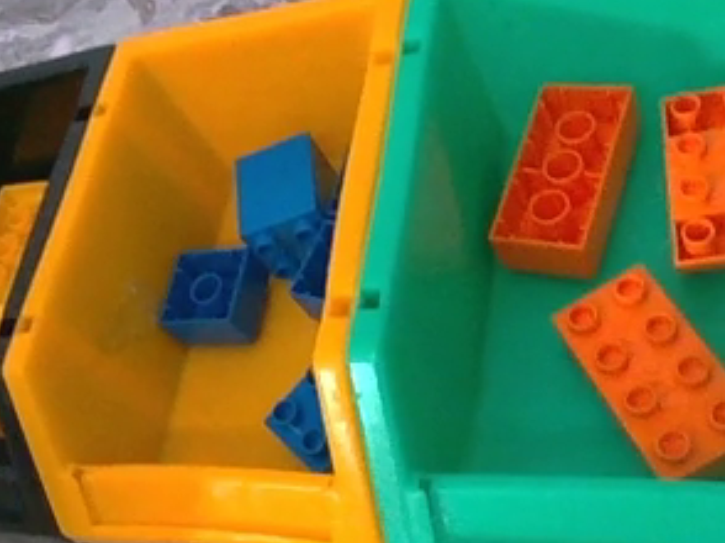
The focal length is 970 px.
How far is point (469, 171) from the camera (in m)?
0.316
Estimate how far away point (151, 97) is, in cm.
36.7
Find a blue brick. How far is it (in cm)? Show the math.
Position in the image: (215, 304)
Edge pixels: (168, 296), (265, 296)
Apparent size = 265 - 168 = 97 px
Actual size ≈ 3.7 cm
Depth = focal length * actual size / apparent size = 970 * 3.7 / 97 = 37.0 cm
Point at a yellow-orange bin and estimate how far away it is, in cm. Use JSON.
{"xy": [154, 447], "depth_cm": 35.8}
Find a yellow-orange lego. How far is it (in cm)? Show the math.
Position in the image: (686, 415)
Edge pixels: (614, 416), (709, 349)
Apparent size = sqrt((709 - 614)^2 + (416 - 349)^2) = 116 px
Actual size ≈ 3.2 cm
Depth = focal length * actual size / apparent size = 970 * 3.2 / 116 = 26.8 cm
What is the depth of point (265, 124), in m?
0.377
